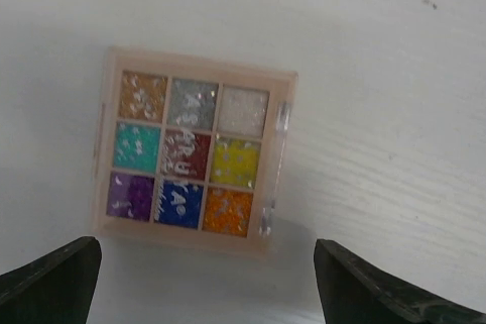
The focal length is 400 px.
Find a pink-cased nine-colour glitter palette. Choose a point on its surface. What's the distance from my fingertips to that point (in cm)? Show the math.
Where the fingertips would meet: pixel (205, 248), depth ≈ 14.9 cm
Pink-cased nine-colour glitter palette: pixel (192, 154), depth ≈ 15.4 cm
Forward = object depth - fingertip depth = 15.4 - 14.9 = 0.5 cm
Right of the fingertips ≈ -0.5 cm
Down from the fingertips ≈ -3.6 cm
Distance = √(forward² + right² + down²) = √(0.5² + (-0.5)² + (-3.6)²) = 3.7 cm
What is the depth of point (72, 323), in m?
0.125
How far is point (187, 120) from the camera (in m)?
0.154
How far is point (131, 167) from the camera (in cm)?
15.7
